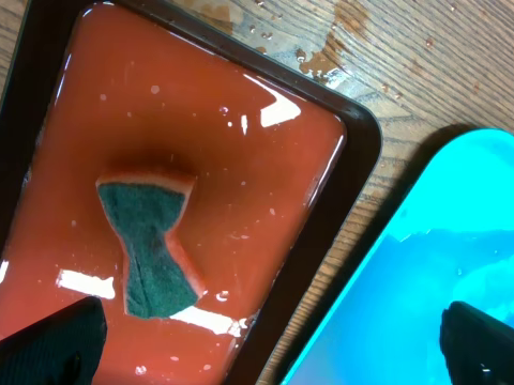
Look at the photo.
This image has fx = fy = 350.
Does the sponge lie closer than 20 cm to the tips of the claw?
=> Yes
